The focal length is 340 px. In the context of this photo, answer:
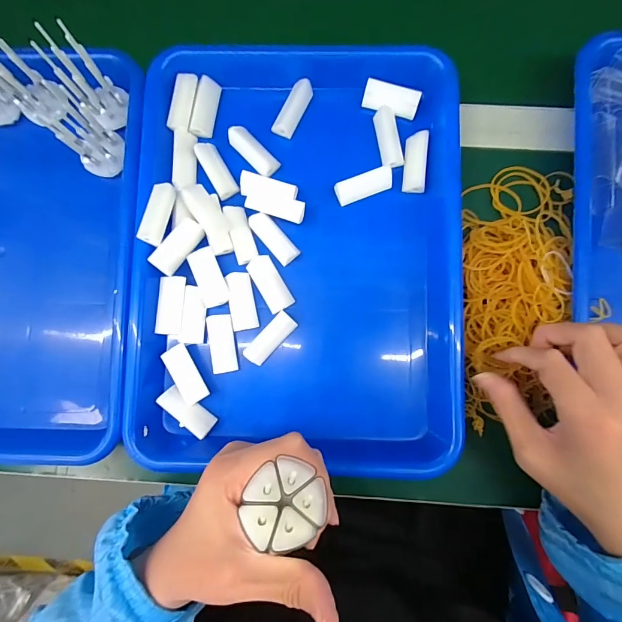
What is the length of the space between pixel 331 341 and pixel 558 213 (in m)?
0.220

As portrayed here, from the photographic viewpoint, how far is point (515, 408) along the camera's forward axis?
229 mm

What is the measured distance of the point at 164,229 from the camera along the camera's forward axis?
0.266 meters

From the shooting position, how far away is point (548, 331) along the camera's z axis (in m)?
0.233

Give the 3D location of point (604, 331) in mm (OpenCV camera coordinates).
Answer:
(181, 12, 210)

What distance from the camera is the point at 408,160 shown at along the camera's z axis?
0.926 feet

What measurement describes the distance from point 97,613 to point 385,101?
0.404 meters

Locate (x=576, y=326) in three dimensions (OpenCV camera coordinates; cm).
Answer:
(17.0, 1.0, 21.8)

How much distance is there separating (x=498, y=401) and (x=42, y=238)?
413 millimetres

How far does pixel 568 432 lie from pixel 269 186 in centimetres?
26.3

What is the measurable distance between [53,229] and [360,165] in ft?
0.969

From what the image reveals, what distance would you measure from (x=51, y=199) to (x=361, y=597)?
40.2 cm

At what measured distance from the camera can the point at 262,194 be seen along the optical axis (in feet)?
0.892

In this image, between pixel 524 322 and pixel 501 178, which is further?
pixel 501 178

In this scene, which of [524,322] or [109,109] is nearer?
[524,322]

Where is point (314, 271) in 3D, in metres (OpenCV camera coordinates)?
(0.003, -0.033, 0.284)

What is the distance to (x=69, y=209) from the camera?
33.5 cm

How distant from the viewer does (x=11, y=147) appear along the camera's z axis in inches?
12.00

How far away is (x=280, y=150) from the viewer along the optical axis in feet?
0.944

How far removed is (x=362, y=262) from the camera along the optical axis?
0.286 m
